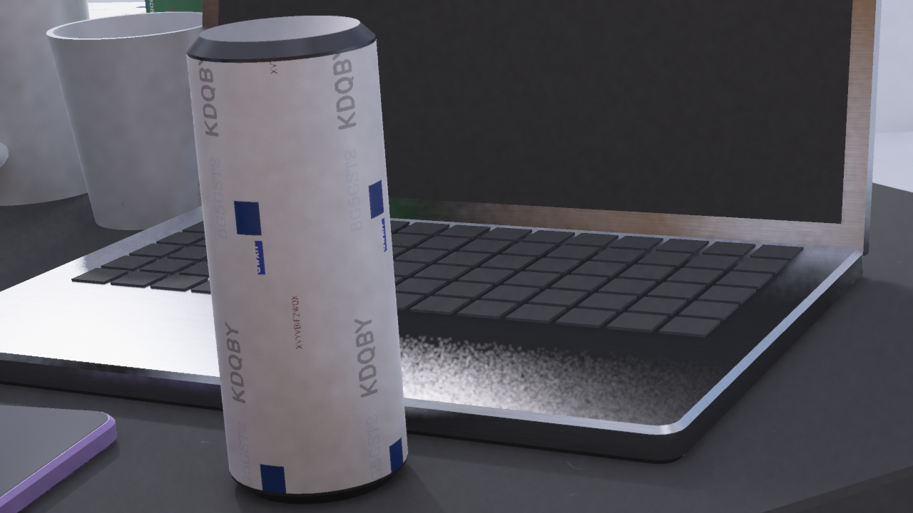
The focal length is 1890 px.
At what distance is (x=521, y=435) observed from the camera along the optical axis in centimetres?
57.2

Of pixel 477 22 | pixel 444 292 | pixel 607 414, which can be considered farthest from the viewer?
pixel 477 22

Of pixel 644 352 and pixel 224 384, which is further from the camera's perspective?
pixel 644 352

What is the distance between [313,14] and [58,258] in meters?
0.154

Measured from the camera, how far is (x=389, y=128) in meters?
0.809

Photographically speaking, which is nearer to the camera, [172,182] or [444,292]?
[444,292]

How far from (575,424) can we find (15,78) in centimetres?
45.6

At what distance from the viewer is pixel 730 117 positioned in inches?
29.13

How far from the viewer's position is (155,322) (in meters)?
0.685

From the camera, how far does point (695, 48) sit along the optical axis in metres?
0.745

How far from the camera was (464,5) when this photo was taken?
2.592ft

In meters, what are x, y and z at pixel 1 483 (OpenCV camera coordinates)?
(-0.133, 0.066, 0.552)

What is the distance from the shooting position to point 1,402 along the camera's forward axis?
0.647 metres

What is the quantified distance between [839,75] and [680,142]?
0.226 feet

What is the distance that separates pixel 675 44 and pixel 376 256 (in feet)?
0.840

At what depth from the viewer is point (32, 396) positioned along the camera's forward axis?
65.1 cm

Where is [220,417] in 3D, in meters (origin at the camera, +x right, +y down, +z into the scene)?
(-0.077, 0.053, 0.618)

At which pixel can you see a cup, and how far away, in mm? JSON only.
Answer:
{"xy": [131, 113], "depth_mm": 848}
